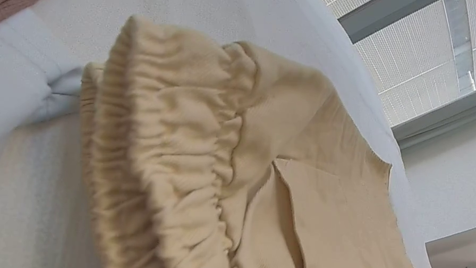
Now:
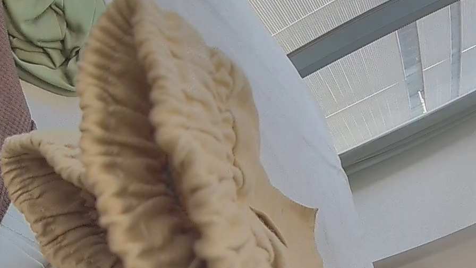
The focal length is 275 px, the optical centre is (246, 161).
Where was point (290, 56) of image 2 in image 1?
[338, 20]
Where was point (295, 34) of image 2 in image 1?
[338, 7]
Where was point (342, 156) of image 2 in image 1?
[393, 129]
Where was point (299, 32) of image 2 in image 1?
[343, 5]
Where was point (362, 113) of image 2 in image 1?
[411, 88]
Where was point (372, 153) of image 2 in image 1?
[421, 129]
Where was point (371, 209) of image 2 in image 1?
[418, 190]
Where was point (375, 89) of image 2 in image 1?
[425, 61]
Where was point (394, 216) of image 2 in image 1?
[442, 198]
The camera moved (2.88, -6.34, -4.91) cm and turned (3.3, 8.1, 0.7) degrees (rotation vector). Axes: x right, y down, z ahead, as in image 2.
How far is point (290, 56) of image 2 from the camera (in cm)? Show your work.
Same point in image 1: (338, 20)
Lens distortion: too large to triangulate
Depth by eye ~ 150.7 cm
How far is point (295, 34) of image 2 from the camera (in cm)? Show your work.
Same point in image 1: (338, 7)
Lens distortion: too large to triangulate
Depth by eye ~ 141.0 cm
